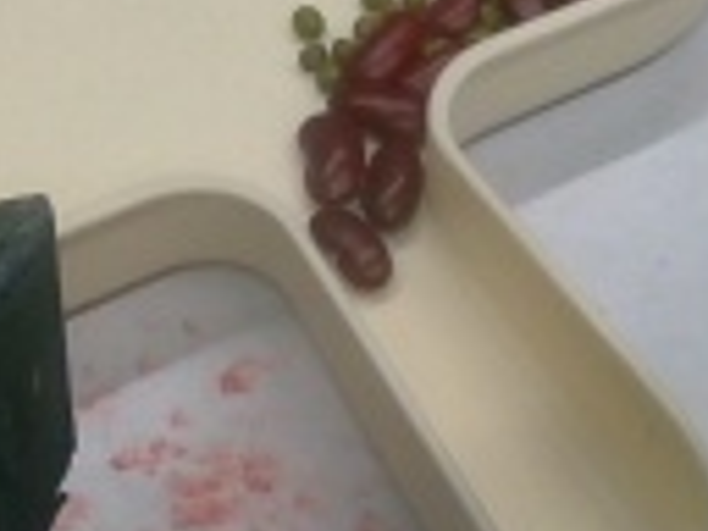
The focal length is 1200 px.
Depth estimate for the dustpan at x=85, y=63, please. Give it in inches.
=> 7.7 in
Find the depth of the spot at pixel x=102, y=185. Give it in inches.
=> 7.2 in
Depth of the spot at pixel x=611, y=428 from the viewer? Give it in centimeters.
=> 15.2 cm
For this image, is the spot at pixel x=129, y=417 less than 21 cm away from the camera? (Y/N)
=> Y
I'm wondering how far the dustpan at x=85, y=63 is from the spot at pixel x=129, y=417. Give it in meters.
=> 0.067 m
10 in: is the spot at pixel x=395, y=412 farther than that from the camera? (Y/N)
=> N
